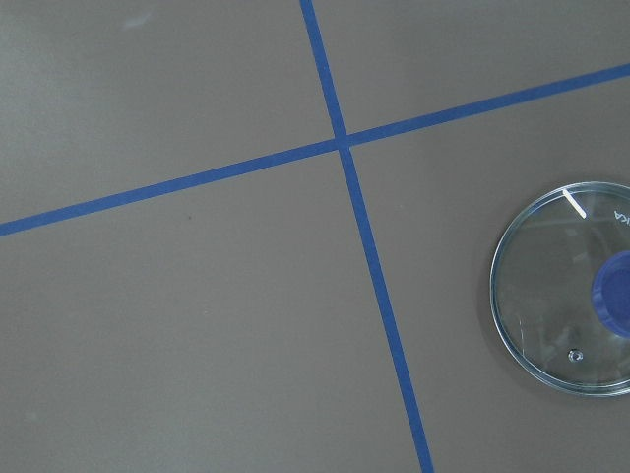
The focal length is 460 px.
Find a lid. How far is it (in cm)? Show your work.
Position in the image: (561, 265)
Edge pixels: (560, 188), (560, 388)
Apparent size = 388 − 188 = 200 px
True size ≈ 16.4 cm
Depth = focal length × true size / apparent size = 460 × 16.4 / 200 = 37.7 cm
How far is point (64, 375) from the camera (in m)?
0.381
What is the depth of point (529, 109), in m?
0.384
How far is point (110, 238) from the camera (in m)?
0.384
